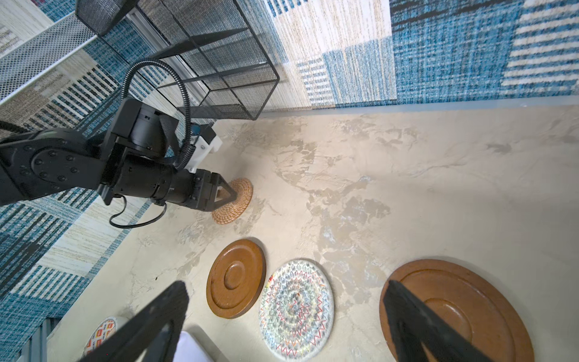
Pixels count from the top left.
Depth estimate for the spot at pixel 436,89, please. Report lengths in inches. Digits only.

13.9

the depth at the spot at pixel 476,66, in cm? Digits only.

30.1

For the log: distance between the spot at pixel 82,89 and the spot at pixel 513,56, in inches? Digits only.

35.0

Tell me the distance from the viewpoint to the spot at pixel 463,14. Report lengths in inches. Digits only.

10.5

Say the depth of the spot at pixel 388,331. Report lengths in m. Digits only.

0.203

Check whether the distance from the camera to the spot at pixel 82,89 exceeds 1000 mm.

no

